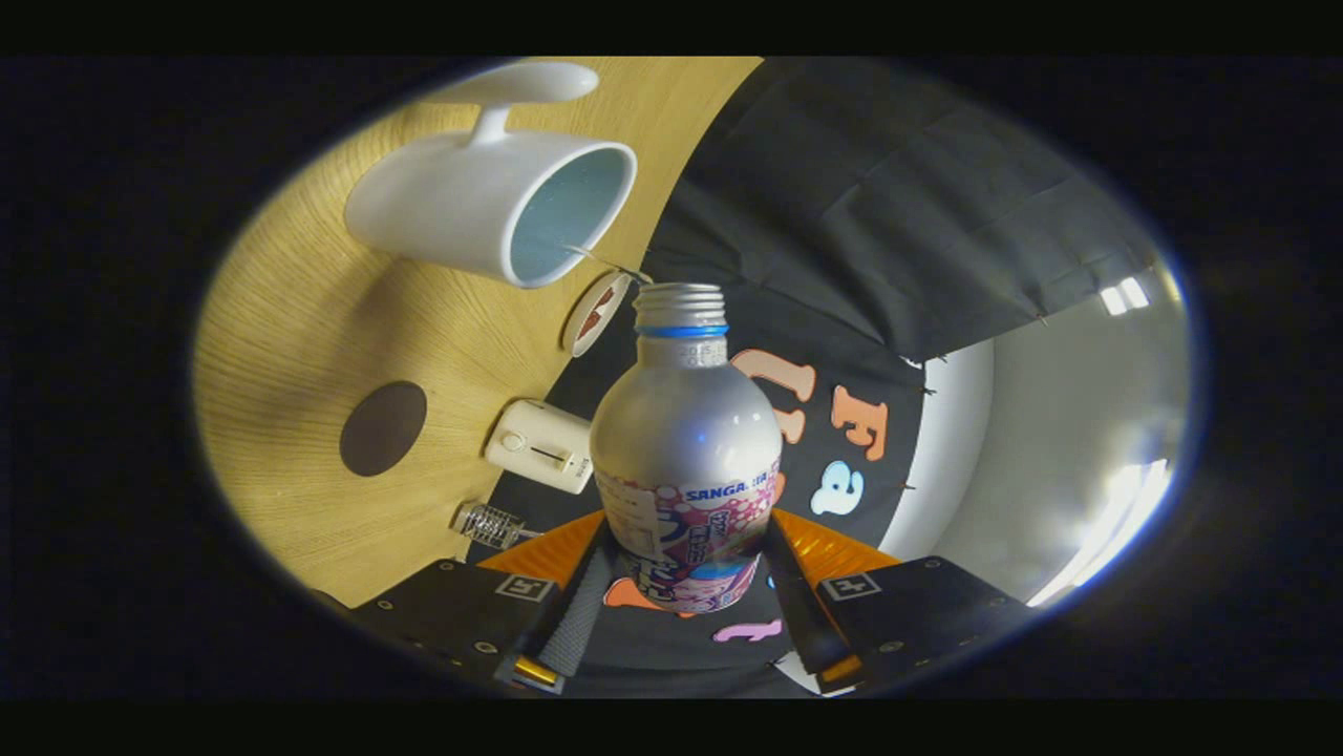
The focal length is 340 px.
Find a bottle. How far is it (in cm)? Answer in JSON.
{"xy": [687, 444], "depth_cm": 9.3}
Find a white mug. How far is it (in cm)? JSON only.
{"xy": [487, 232], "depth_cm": 7.8}
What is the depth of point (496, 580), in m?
0.071
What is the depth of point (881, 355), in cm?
103.0
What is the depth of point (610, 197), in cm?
11.4
